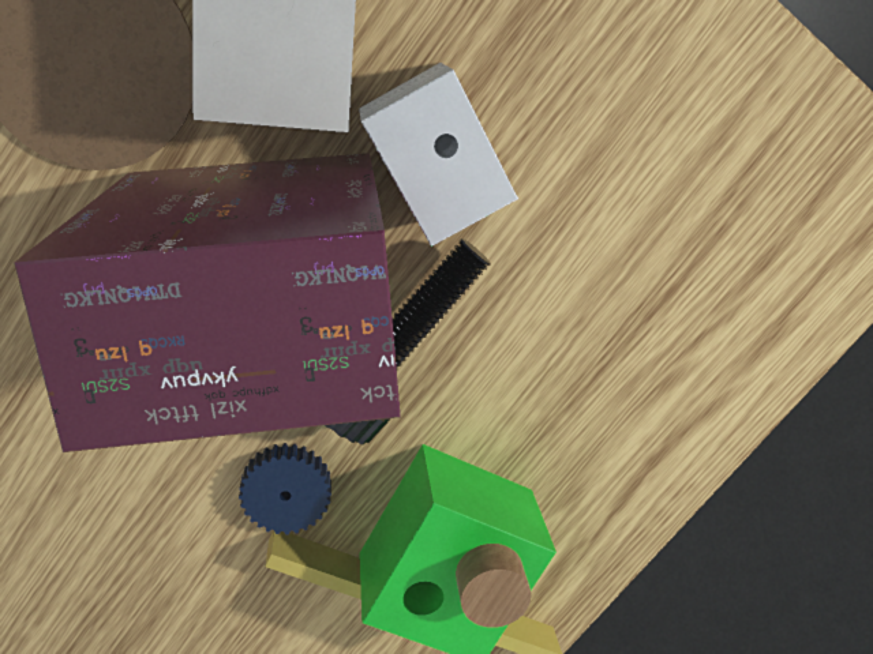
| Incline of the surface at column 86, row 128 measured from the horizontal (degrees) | 0 |
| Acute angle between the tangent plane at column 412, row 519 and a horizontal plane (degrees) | 90 |
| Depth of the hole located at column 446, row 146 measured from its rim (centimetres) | 2 |
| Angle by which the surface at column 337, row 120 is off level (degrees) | 0 |
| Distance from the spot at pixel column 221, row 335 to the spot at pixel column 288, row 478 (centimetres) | 19 |
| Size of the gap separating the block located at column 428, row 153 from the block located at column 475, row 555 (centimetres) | 13 |
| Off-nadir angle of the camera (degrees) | 22 |
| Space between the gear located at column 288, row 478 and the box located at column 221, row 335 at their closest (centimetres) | 9 |
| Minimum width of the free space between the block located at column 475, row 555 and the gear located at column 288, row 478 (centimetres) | 3 |
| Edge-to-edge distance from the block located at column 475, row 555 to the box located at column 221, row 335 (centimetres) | 10 |
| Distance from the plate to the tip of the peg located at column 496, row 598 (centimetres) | 2 |
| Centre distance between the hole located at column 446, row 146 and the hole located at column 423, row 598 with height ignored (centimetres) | 23 |
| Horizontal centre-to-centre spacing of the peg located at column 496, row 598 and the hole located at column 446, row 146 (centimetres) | 21 |
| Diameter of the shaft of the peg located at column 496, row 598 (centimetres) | 3 |
